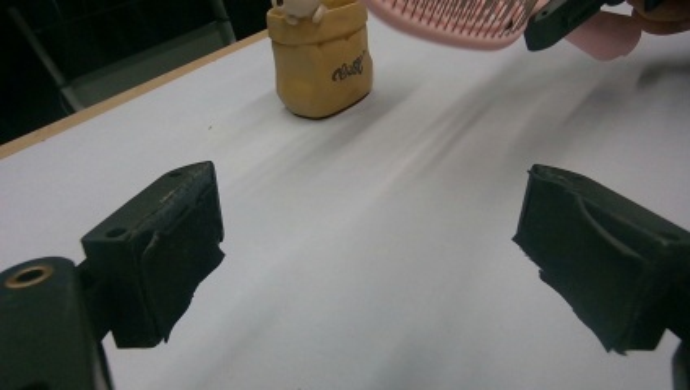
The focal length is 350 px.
Input: From where this photo was taken, how far away is pixel (526, 231), in cm?
Output: about 9 cm
Input: Work out how much farther pixel (347, 43) lies from the camera than pixel (599, 186) does. In cm, please.
Output: about 18 cm
Input: Pixel (427, 54) is further than pixel (192, 358) by how much, in cm?
Output: about 22 cm
Input: Range to pixel (554, 17), in cm?
Output: about 19 cm
Input: Work out how far pixel (477, 20) is from the camera's viewpoint. In cm, please.
Output: about 18 cm
